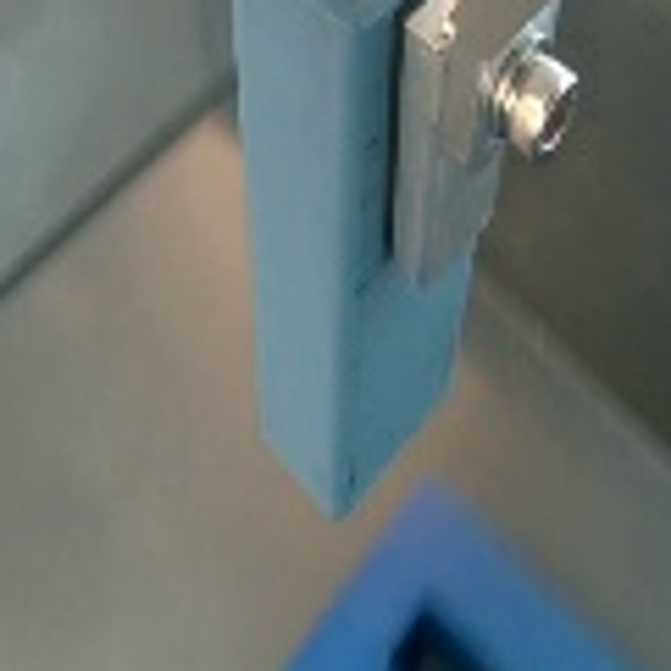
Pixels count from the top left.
- Is the point at <396, 280> further away from the camera than the point at <246, 413>? (Y/N)
- N.
- please estimate depth for the point at <163, 191>
- 510 mm.
- Am I right that the point at <30, 207> is closer to the camera than the point at <585, 274>, or not? (Y/N)
- N.
- How far from the camera would you say the point at <324, 657> is?
- 334 mm.
